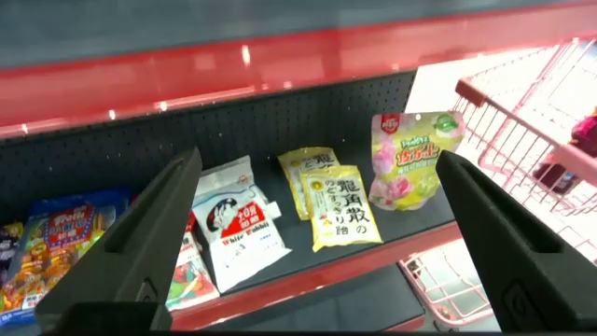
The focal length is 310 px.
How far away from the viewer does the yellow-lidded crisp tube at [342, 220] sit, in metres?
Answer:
0.587 metres
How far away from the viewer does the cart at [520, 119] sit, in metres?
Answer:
0.508 metres
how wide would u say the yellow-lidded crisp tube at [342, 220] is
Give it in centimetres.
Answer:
12.3 centimetres
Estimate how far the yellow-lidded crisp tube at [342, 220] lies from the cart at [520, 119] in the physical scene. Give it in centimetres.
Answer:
35.0 centimetres
